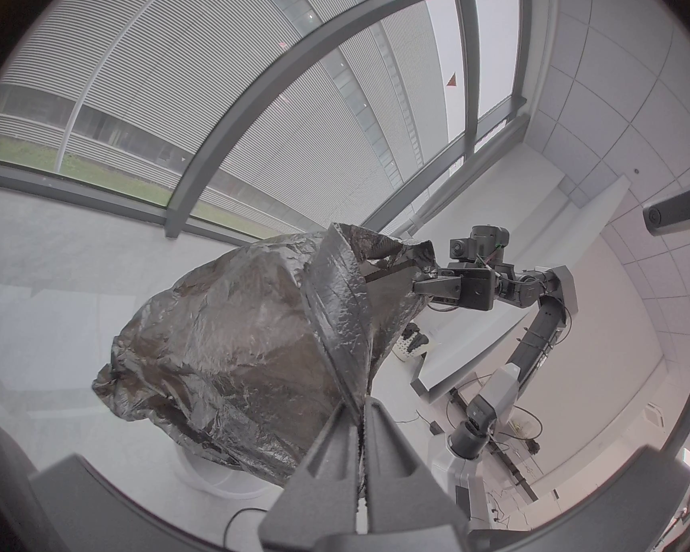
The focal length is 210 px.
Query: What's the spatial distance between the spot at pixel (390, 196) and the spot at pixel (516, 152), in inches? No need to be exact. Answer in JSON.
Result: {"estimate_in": 68}
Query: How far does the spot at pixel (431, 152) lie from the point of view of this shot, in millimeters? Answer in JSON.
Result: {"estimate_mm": 1569}
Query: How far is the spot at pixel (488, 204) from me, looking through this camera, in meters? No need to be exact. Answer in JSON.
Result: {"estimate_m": 1.87}
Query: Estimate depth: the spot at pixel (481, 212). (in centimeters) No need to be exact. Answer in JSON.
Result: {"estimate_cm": 190}
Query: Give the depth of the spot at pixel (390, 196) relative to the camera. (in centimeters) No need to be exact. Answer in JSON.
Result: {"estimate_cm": 178}
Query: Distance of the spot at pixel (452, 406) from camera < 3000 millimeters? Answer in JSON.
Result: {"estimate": true}
